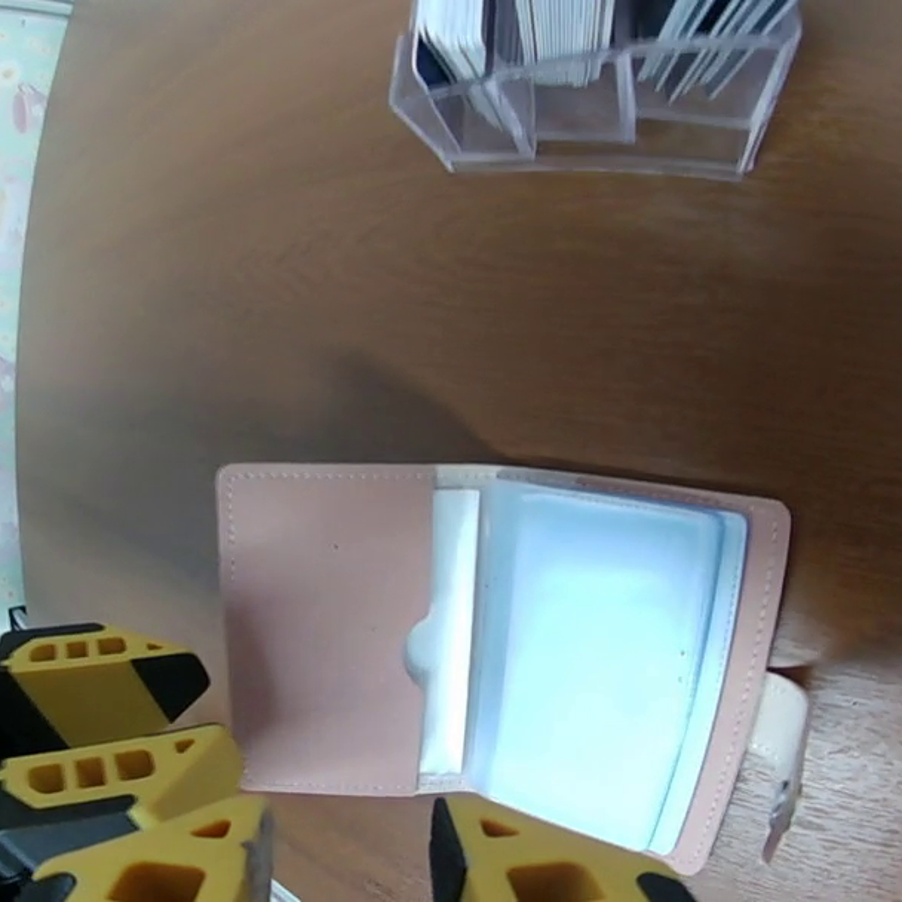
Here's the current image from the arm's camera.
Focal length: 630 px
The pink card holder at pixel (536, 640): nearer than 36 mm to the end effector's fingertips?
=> No
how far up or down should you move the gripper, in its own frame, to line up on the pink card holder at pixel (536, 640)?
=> 29 mm down
